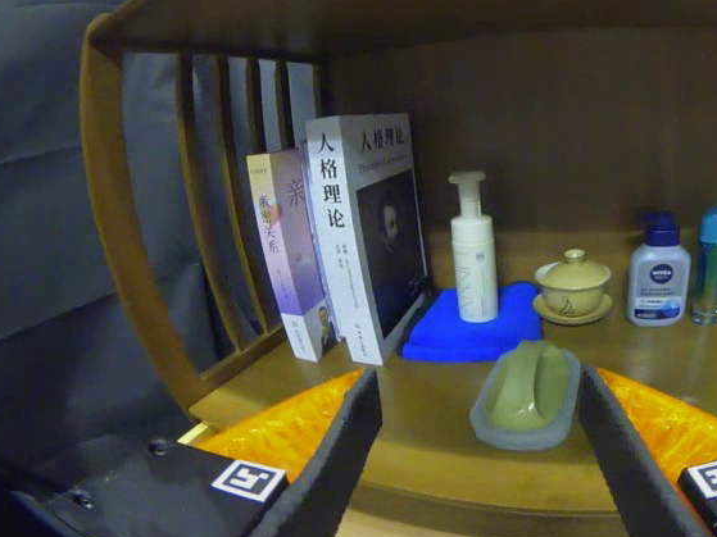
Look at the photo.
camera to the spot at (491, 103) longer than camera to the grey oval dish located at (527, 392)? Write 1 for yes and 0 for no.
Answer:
1
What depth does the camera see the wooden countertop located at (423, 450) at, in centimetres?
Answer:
28.0cm
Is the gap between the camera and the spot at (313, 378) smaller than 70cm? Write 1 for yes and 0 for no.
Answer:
1
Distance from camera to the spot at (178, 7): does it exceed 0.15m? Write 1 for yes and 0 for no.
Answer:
1
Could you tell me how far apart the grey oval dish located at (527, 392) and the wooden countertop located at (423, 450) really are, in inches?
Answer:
3.6in
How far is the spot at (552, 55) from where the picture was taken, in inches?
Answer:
14.5in
